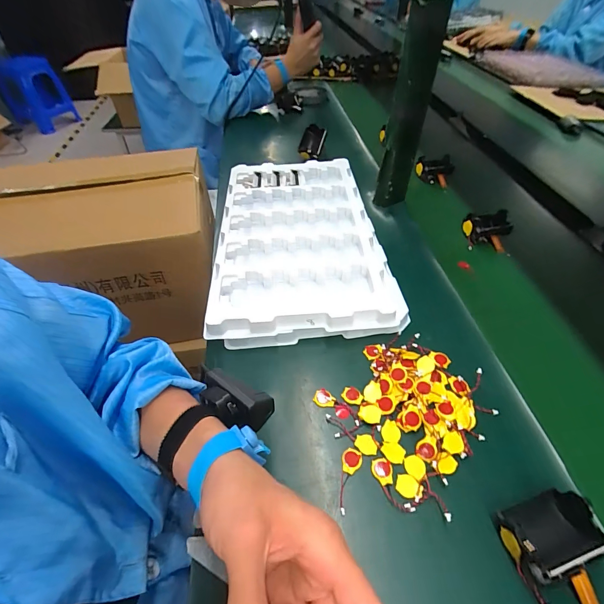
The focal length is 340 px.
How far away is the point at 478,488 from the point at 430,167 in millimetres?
607

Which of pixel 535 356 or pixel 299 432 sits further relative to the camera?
pixel 535 356

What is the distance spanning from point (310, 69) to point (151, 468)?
45.18 inches

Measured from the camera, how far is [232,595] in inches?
6.93

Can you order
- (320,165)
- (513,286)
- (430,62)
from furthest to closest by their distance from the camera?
(320,165), (513,286), (430,62)

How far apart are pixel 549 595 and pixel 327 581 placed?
218 millimetres

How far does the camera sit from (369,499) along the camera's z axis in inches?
12.78

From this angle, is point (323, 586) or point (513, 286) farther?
point (513, 286)

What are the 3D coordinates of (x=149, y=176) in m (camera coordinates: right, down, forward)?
(-0.281, -0.231, 0.628)

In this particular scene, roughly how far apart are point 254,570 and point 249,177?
66.3 cm

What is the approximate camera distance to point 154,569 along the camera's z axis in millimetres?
355

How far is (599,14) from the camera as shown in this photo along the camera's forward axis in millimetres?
1148

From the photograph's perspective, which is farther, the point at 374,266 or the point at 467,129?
the point at 467,129

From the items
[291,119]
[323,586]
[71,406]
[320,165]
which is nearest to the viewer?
[323,586]

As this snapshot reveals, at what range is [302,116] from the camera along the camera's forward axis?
1.02 m

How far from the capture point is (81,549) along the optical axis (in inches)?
8.80

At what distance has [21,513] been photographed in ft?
0.64

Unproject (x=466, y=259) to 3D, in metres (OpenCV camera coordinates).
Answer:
(0.284, -0.073, 0.589)

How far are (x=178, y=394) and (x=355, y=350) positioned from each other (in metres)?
0.22

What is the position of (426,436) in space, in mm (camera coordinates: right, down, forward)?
(128, 139, 351)

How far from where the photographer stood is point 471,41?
1.31m

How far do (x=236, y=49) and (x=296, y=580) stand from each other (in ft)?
5.08

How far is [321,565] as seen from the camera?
18.2 centimetres
